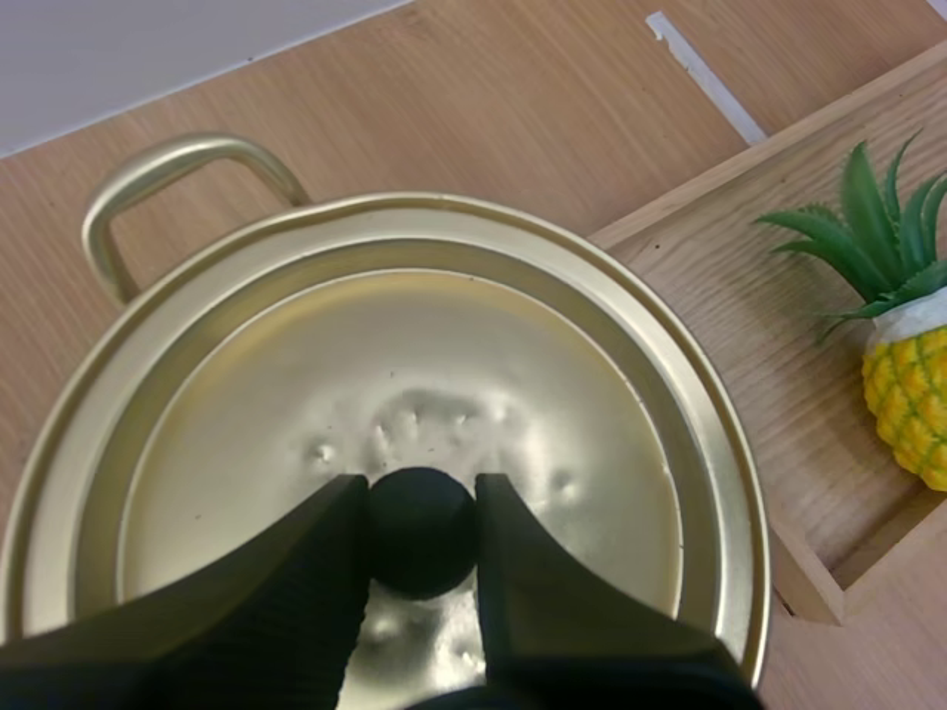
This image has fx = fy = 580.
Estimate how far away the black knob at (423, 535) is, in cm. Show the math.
True span ~ 2.6 cm
Edge pixels: (423, 468), (423, 598)
Apparent span = 598 - 468 = 130 px
Depth = focal length * true span / apparent span = 580 * 2.6 / 130 = 11.6 cm
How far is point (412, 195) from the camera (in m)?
0.15
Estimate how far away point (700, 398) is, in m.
0.15
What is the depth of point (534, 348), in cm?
15.4
